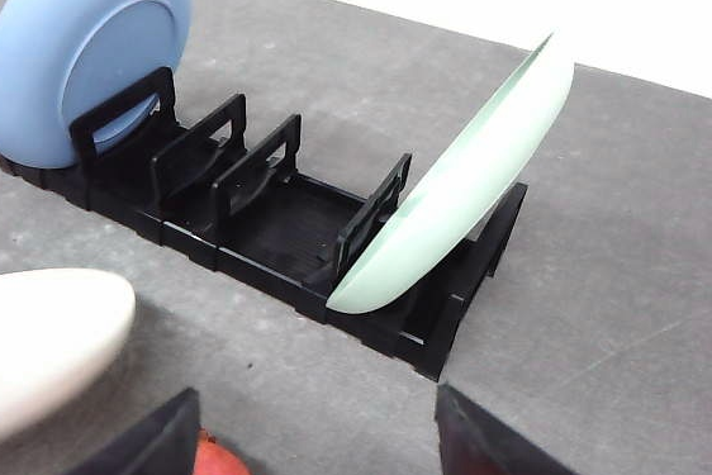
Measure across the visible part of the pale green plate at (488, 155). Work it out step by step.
Physical span ≈ 16.0 cm
Opposite edges: (355, 311), (570, 59)
Span in the image = √((570 - 355)² + (311 - 59)²) = 331 px
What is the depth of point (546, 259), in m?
0.438
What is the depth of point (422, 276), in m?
0.288
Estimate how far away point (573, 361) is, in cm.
37.4
